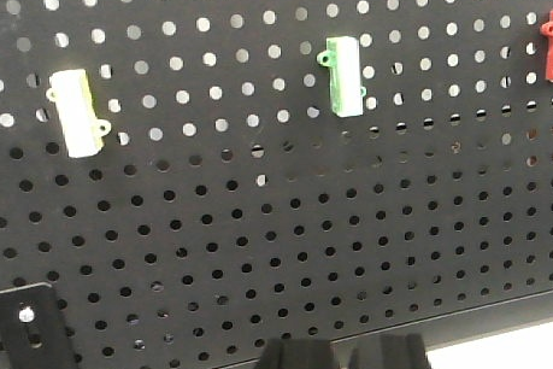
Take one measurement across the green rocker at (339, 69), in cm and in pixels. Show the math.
Real span ≈ 3.9 cm
Edges: (335, 36), (346, 117)
Apparent span = sqrt((346 - 335)^2 + (117 - 36)^2) = 82 px
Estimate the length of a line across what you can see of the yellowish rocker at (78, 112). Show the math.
Real span ≈ 3.8 cm
Edges: (64, 72), (94, 154)
Apparent span = sqrt((94 - 64)^2 + (154 - 72)^2) = 87 px
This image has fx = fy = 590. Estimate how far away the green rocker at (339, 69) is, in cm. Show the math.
Distance from the camera = focal length * real span / apparent span = 590 * 3.9 / 82 = 28.1 cm
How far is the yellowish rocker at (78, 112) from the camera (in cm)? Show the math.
Distance from the camera = focal length * real span / apparent span = 590 * 3.8 / 87 = 25.8 cm
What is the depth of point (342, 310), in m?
0.35
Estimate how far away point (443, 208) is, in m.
0.34
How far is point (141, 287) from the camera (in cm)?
31.2
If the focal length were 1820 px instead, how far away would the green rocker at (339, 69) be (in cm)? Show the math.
Distance from the camera = focal length * real span / apparent span = 1820 * 3.9 / 82 = 86.6 cm
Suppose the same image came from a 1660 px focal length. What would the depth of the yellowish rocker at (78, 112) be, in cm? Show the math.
Distance from the camera = focal length * real span / apparent span = 1660 * 3.8 / 87 = 72.5 cm
